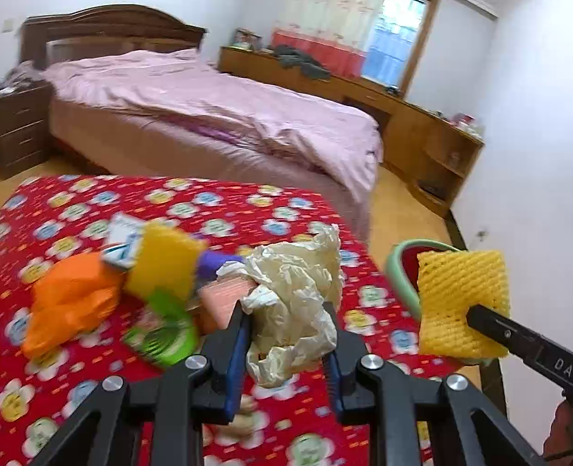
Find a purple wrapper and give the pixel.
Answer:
(213, 263)

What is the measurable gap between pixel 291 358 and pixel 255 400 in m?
0.14

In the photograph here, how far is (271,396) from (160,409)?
0.17 metres

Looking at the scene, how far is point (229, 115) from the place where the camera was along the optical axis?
1010 millimetres

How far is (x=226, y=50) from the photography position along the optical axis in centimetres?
306.9

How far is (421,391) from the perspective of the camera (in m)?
0.07

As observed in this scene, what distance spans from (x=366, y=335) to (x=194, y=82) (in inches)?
72.59

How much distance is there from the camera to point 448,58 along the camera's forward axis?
2.50 m

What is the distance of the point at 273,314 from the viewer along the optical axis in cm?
10.3

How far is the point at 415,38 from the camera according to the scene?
262.1cm

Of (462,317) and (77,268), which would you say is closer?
(462,317)

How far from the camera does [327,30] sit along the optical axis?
2.82 meters

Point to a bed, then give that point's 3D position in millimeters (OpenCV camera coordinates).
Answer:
[209,116], at (-293, -443, 987)

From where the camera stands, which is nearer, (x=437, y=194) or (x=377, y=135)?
(x=377, y=135)

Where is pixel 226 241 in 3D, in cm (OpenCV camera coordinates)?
(-7.6, 1.0, 35.4)

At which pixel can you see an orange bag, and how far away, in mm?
[71,296], 190 mm

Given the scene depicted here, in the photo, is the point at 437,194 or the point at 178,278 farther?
the point at 437,194

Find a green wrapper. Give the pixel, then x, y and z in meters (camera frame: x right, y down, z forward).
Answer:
(163, 337), at (-0.104, 0.088, 0.212)

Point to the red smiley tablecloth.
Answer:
[61,383]

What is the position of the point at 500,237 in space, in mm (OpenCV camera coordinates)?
(1254, 23, 1313)

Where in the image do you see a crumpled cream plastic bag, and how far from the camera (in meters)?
(296, 300), 0.102 meters

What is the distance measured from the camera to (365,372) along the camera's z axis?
0.244ft

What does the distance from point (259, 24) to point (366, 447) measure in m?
4.19
